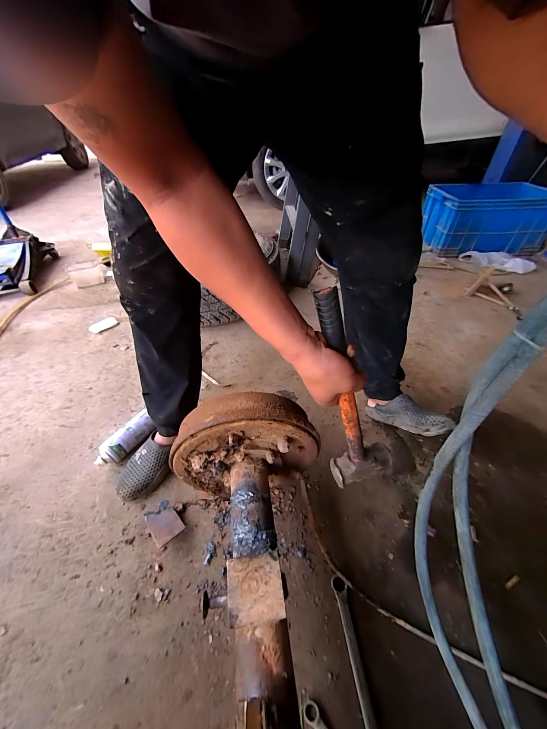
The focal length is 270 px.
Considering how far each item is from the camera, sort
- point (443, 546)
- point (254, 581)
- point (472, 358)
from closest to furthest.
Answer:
1. point (254, 581)
2. point (443, 546)
3. point (472, 358)

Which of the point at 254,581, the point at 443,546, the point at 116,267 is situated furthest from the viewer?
the point at 443,546

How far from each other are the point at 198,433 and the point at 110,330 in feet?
3.088

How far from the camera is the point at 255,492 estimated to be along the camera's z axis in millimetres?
491

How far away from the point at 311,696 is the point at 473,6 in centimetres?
91.9

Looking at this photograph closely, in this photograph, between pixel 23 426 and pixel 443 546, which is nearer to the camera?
pixel 443 546

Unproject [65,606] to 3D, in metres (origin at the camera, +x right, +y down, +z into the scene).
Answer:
(-0.405, 0.472, 0.519)

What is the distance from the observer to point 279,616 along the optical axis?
365 mm

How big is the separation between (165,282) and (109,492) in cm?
55.1

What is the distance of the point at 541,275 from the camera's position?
54.76 inches

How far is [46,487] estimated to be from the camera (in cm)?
68.7

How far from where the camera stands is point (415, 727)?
1.333 ft

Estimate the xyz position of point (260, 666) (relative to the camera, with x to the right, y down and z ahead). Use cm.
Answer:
(-1.7, 38.3, 33.8)

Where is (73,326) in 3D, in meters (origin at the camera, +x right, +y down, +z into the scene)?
(-0.890, -0.170, 1.183)

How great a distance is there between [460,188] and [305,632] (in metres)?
2.316

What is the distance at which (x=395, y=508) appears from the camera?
637 millimetres

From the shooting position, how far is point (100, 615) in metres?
0.510

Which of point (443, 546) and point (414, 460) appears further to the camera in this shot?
point (414, 460)

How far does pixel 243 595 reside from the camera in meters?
0.382

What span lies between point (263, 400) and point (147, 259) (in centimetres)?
31.9

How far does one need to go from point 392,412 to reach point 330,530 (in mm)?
333

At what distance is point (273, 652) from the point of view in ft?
1.138

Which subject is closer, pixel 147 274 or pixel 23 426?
pixel 147 274
